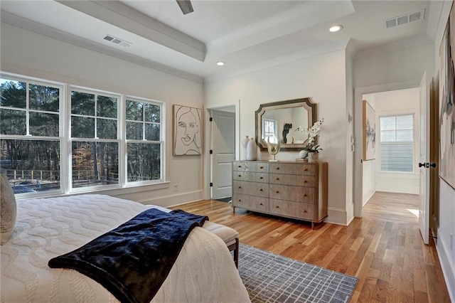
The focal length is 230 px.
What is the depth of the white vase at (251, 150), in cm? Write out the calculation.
Opposite edges: (251, 137), (251, 160)
True size ~ 40.2 cm
Apparent size = 160 - 137 = 23 px
Depth = focal length * true size / apparent size = 230 * 40.2 / 23 = 402.0 cm
